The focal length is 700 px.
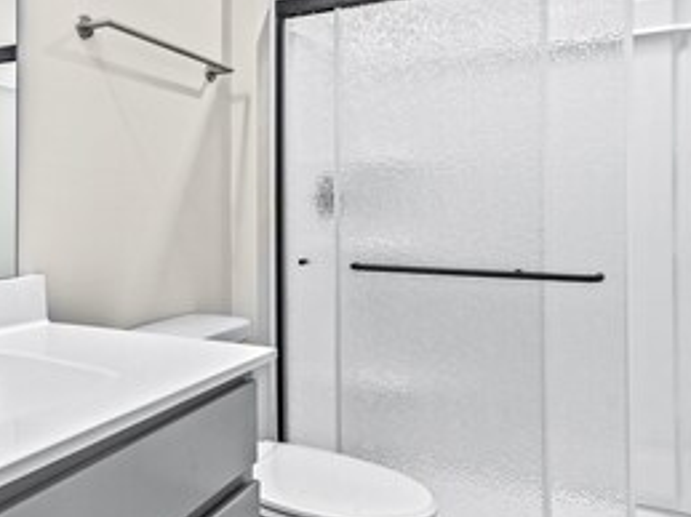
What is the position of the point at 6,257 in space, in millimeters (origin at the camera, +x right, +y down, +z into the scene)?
(-682, -2, 1307)

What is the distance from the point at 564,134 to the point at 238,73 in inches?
37.2

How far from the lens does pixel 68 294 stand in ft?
4.83

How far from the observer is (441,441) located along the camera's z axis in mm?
2087

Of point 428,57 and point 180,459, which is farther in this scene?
point 428,57

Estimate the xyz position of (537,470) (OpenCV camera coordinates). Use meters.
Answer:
(0.47, 0.54, 1.99)

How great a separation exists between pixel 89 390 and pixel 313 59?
5.11 feet

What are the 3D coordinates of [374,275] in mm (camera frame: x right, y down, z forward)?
(64, 47, 2147)

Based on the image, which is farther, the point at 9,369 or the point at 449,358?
the point at 449,358

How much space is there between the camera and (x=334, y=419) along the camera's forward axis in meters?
2.21

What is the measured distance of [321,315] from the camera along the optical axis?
2.22 metres

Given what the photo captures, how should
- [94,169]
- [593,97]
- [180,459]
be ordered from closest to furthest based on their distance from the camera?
[180,459] → [94,169] → [593,97]

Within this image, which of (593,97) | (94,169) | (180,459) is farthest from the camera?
(593,97)

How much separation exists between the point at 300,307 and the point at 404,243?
0.40 metres

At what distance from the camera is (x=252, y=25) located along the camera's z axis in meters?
2.15

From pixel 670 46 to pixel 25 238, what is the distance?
7.32 feet

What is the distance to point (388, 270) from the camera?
6.97 feet

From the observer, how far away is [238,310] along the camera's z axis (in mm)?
2201

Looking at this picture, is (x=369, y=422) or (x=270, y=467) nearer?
(x=270, y=467)

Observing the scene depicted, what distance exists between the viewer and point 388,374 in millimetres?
2143

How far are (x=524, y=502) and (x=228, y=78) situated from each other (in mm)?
1457

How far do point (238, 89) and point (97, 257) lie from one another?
860 millimetres

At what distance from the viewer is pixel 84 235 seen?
1521 millimetres
